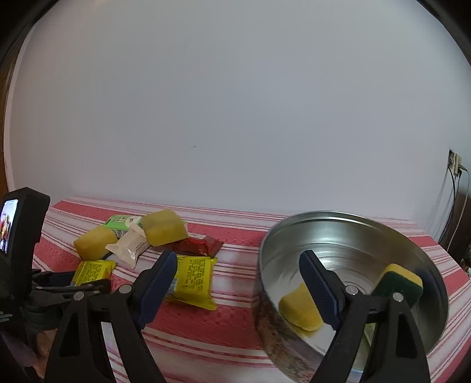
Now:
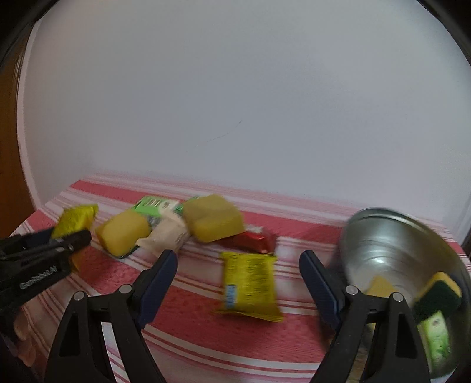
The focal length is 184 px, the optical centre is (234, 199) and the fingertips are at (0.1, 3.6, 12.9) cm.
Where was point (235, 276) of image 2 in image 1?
[178, 272]
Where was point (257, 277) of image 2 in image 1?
[195, 273]
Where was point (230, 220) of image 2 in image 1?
[174, 228]
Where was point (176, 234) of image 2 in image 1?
[137, 242]
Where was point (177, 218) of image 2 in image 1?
[140, 230]
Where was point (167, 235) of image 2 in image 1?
[130, 244]
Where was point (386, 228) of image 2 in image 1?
[333, 229]
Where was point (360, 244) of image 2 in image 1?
[303, 247]
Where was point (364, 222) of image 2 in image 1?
[307, 226]
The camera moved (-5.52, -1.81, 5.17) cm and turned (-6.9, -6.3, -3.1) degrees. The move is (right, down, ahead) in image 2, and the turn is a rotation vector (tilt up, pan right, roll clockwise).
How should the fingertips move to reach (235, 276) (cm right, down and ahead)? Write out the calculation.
Match in image 1: (178, 272)
Lens distortion: too large to triangulate
Estimated depth: about 18.9 cm
Right of the camera: about 0.1 cm
Down from the camera: about 8.4 cm
From the fingertips = (right, down, depth) - fingertips = (0.1, 8.4, 18.9) - (0.1, 3.6, 12.9) = (0.0, 4.8, 6.0) cm
Between the fingers? no
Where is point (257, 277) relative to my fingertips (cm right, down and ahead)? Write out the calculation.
Match in image 1: (195, 273)
Lens distortion: too large to triangulate
Estimated depth: about 18.6 cm
Right of the camera: about 2.4 cm
Down from the camera: about 8.5 cm
From the fingertips = (right, down, depth) - fingertips = (2.4, 8.5, 18.6) - (0.1, 3.6, 12.9) = (2.3, 4.9, 5.7) cm
Between the fingers? no
